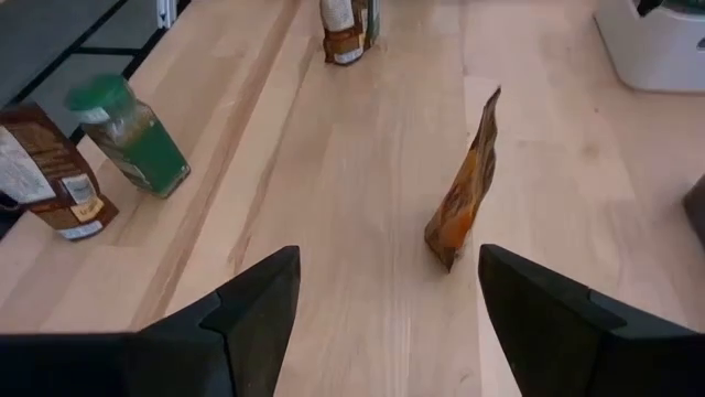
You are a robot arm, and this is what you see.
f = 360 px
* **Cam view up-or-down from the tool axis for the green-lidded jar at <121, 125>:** Up
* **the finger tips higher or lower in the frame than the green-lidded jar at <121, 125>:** Lower
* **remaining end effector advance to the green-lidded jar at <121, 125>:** 18.0 centimeters
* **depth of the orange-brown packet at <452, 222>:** 23.8 centimeters
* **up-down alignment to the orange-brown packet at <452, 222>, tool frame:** Down 4.2 centimeters
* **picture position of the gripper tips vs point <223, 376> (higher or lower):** Higher
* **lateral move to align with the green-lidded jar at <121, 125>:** Left 19.1 centimeters
